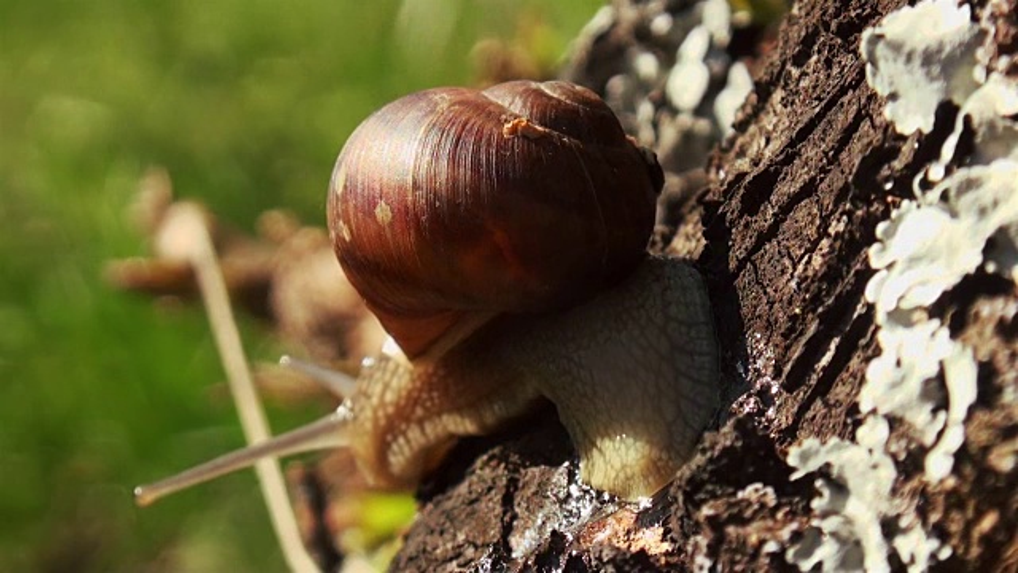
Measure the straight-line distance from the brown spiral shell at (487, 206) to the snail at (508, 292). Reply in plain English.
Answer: It comes to 1.1 centimeters.
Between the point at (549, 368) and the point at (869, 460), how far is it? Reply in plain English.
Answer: Just about 4.5 centimeters.
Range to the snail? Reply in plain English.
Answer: The depth is 17.6 centimeters.
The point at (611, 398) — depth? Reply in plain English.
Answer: 17.8 centimeters or so.
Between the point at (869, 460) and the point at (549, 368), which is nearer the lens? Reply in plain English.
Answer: The closer one is the point at (869, 460).
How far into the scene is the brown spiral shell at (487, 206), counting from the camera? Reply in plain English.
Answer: 17.0 centimeters or so.
